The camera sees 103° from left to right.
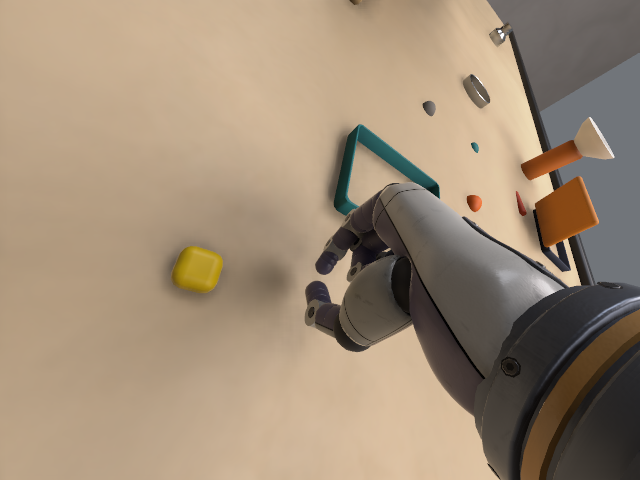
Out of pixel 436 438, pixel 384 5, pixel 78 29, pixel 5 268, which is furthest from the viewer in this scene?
pixel 384 5

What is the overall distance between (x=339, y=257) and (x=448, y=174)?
341 mm

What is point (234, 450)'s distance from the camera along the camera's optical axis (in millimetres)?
151

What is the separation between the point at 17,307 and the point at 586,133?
91.8 centimetres

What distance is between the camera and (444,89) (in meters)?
0.570

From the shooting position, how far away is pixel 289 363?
18.5 centimetres

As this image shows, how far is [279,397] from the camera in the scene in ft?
0.570

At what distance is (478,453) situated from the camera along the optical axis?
0.842 ft

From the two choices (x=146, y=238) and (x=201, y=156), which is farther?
(x=201, y=156)

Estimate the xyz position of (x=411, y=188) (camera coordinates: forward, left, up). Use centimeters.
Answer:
(12.5, -4.5, 2.5)

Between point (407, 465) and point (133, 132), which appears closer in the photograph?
point (133, 132)

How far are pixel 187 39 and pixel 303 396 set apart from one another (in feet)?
1.040

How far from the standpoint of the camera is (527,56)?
10.175 ft

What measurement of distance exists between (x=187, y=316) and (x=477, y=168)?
1.876 ft

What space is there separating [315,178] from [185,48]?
0.161 meters

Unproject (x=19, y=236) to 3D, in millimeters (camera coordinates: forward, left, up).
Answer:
(132, 155, 2)

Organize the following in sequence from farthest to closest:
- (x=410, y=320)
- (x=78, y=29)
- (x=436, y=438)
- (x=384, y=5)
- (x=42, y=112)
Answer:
(x=384, y=5), (x=436, y=438), (x=78, y=29), (x=42, y=112), (x=410, y=320)

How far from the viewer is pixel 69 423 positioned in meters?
0.120

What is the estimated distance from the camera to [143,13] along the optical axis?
21.6 cm

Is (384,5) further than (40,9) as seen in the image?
Yes

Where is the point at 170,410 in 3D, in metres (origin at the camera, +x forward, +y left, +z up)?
(0.141, 0.083, -0.094)

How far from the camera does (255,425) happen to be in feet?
0.527

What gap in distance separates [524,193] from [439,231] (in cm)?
72.4
